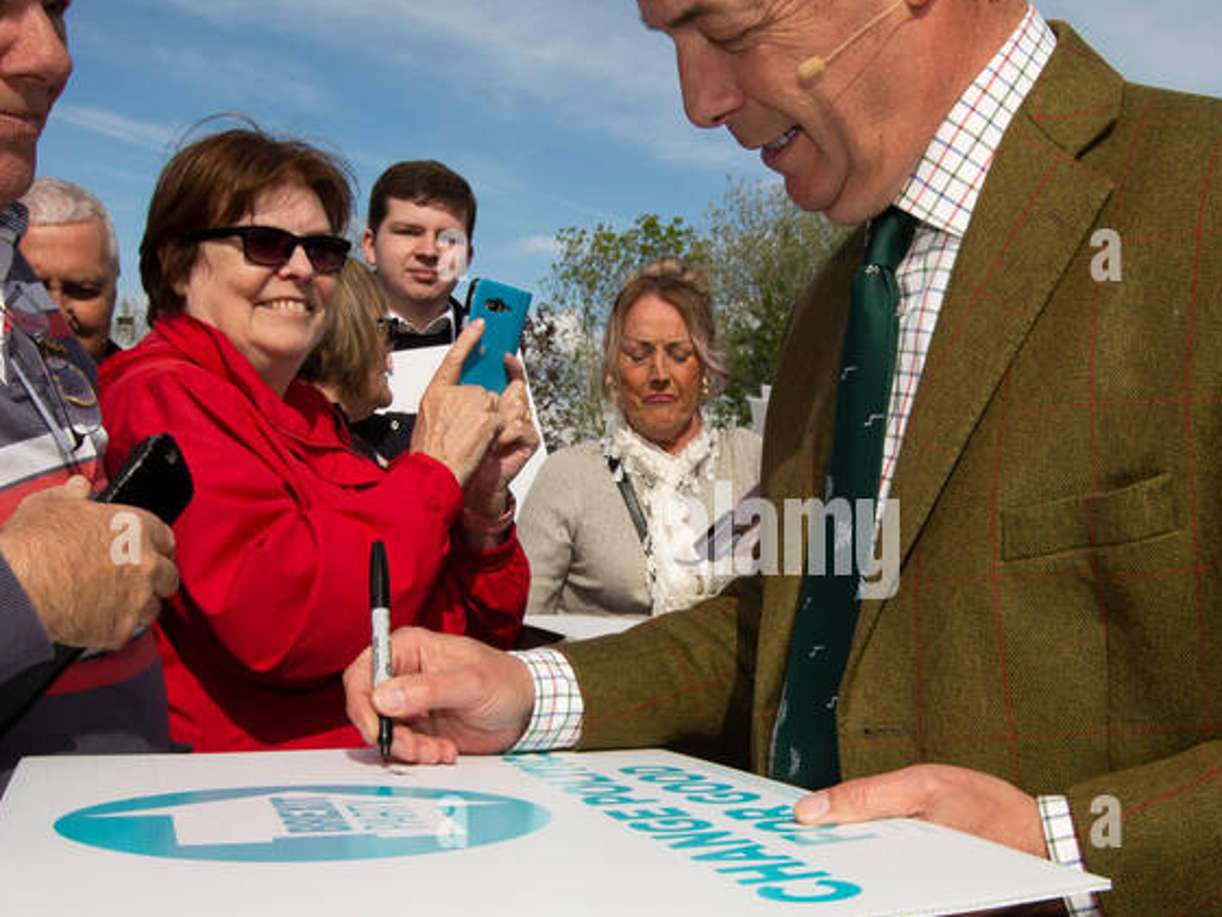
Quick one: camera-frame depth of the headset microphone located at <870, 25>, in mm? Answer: 831 mm
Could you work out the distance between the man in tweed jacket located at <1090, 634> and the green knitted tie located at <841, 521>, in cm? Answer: 14 cm
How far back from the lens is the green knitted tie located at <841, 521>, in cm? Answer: 84 cm
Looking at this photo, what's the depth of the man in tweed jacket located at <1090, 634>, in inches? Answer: 30 in
